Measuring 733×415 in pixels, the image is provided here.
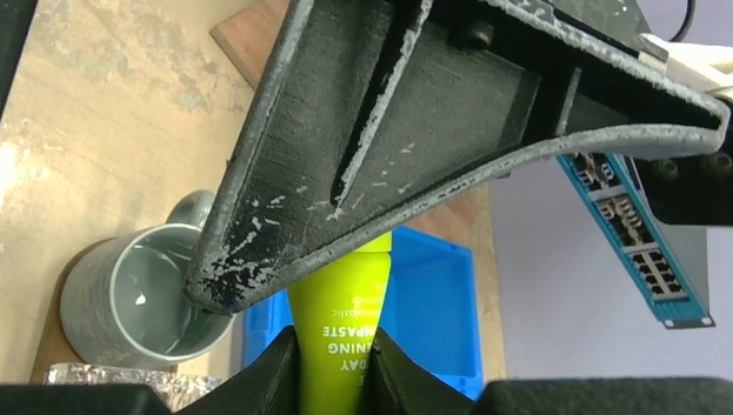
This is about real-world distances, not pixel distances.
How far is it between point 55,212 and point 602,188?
445 mm

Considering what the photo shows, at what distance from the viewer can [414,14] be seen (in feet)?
0.334

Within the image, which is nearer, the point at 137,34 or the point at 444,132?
the point at 444,132

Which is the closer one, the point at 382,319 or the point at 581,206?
the point at 382,319

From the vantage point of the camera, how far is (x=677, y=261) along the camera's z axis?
1.494 feet

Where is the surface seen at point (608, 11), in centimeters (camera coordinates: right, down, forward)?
(5.9, -4.8, 12.5)

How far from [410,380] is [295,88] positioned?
0.061 m

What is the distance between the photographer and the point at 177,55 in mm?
508

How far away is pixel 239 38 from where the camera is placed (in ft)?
1.821

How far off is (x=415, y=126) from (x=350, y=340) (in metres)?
0.052

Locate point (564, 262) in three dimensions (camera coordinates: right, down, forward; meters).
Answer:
(0.294, 0.082, 0.777)

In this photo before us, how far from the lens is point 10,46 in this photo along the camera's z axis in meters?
0.399

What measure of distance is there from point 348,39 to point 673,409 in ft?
0.299

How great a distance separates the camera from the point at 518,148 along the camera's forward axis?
114 mm

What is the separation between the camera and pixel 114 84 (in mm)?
453

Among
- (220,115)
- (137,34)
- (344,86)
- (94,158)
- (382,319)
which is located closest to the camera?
(344,86)

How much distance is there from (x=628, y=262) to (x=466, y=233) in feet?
1.055

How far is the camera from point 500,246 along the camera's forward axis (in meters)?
0.856

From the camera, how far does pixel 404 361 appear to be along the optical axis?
0.104 meters

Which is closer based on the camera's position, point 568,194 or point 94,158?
point 94,158

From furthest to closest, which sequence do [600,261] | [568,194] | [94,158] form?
[568,194]
[600,261]
[94,158]

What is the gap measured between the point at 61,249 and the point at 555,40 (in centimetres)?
39.9

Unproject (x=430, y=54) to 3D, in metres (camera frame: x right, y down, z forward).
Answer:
(0.014, -0.034, 0.113)
